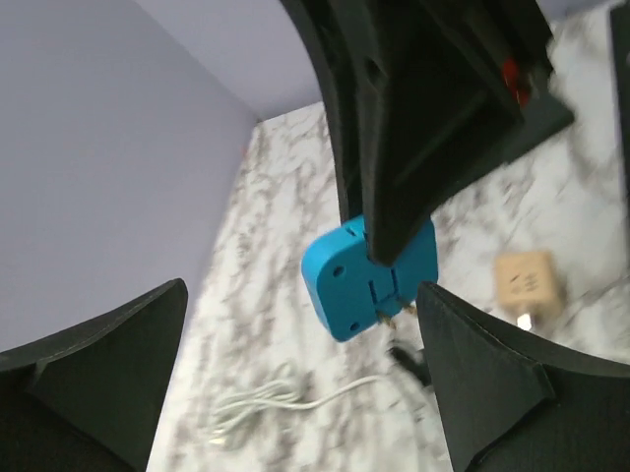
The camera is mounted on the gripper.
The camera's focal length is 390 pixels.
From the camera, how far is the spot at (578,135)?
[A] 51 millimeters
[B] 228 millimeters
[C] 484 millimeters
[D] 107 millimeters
C
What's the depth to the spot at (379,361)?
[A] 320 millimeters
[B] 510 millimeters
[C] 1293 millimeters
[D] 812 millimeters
B
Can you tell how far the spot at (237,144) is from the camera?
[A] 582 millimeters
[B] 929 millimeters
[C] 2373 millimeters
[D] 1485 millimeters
B
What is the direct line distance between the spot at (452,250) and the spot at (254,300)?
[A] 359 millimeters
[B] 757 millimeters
A
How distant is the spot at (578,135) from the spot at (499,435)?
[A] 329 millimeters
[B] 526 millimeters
B
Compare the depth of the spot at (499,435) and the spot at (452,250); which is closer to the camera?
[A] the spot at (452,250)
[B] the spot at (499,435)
B
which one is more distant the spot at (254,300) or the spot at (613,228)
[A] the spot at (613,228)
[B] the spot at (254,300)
B
